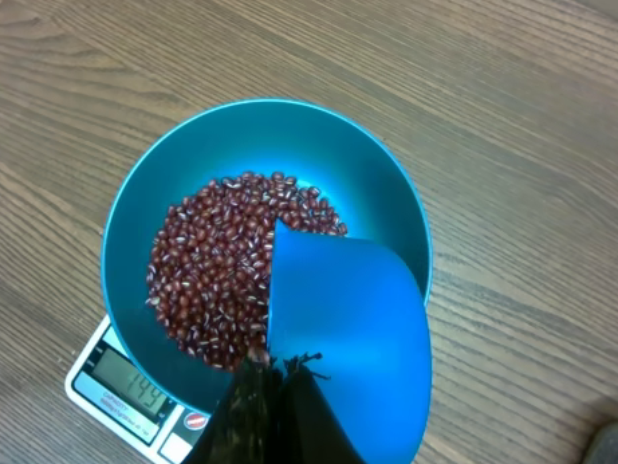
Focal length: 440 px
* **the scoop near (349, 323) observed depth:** 0.109 m.
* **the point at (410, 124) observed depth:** 0.346 m.
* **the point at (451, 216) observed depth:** 0.332 m.
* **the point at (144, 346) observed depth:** 0.213 m.
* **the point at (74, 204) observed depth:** 0.319 m.
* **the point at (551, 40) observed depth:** 0.367 m.
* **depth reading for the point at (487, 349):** 0.312 m.
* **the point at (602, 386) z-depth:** 0.311 m.
